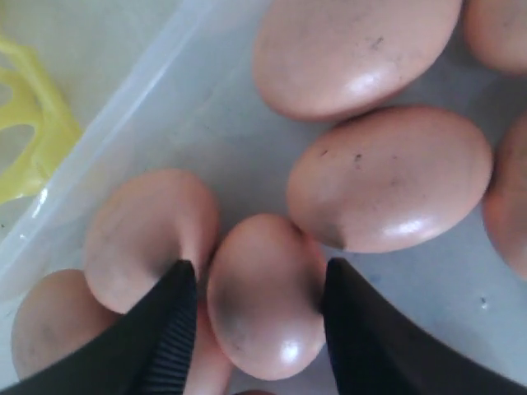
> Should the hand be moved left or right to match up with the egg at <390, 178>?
Right
